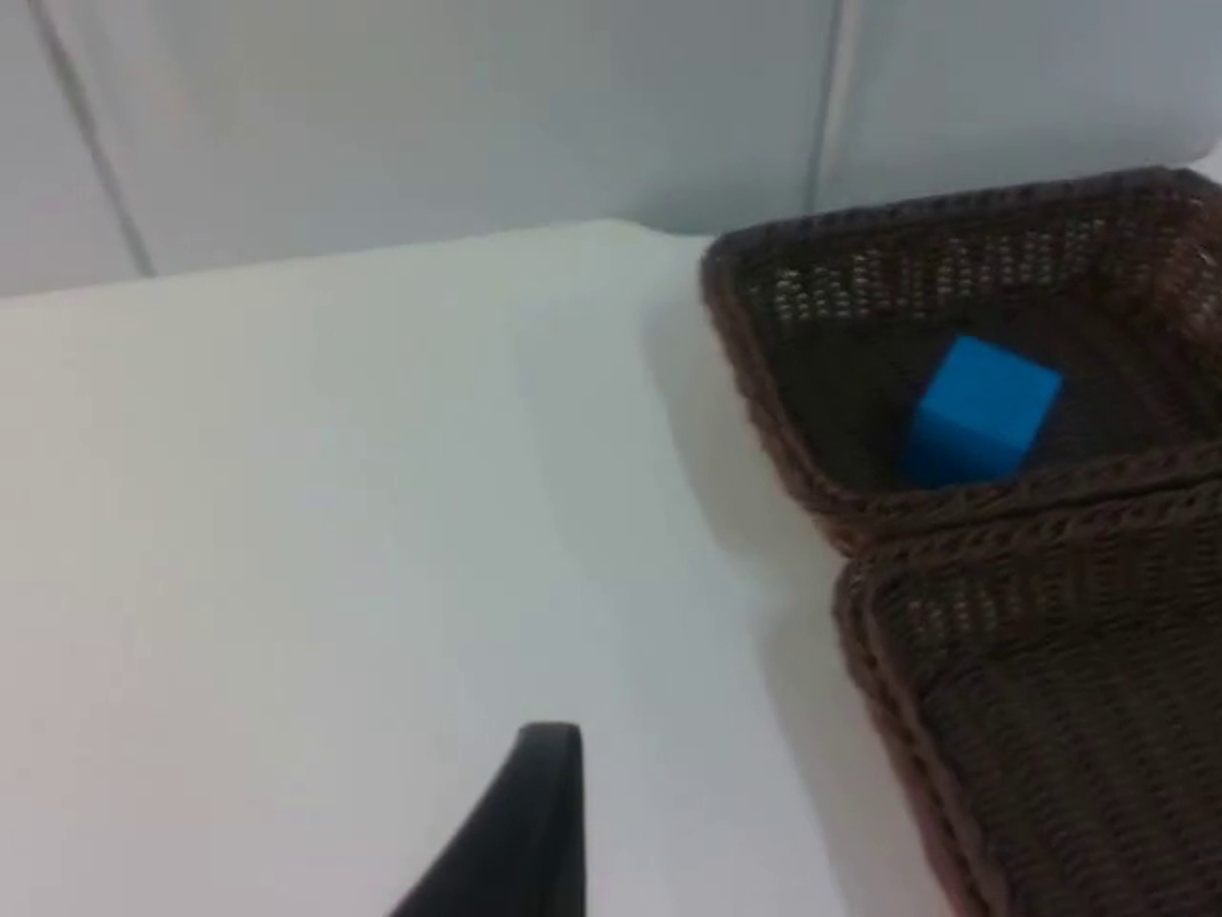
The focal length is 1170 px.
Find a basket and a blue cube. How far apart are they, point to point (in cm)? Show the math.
Basket: pixel (1093, 276), depth ≈ 63.9 cm
Blue cube: pixel (986, 402), depth ≈ 51.8 cm
Difference in the image plane ≈ 12.2 cm
Depth difference = 63.9 - 51.8 = 12.1 cm
Straight-line distance = √(difference in the image plane² + depth difference²) = √(12.2² + 12.1²) = 17.2 cm
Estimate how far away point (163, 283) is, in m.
0.662
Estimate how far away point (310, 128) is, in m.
0.614
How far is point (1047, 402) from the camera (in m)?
0.518
